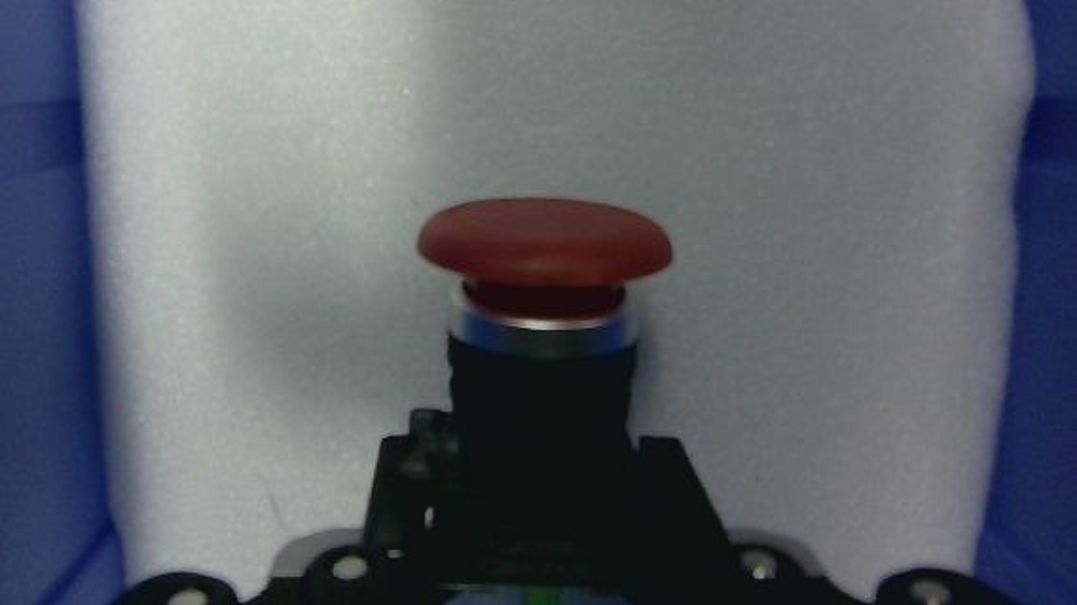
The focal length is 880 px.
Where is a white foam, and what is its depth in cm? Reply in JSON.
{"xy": [742, 31], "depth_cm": 15.9}
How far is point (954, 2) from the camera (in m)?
0.158
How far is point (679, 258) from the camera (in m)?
0.165
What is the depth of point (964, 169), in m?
0.162
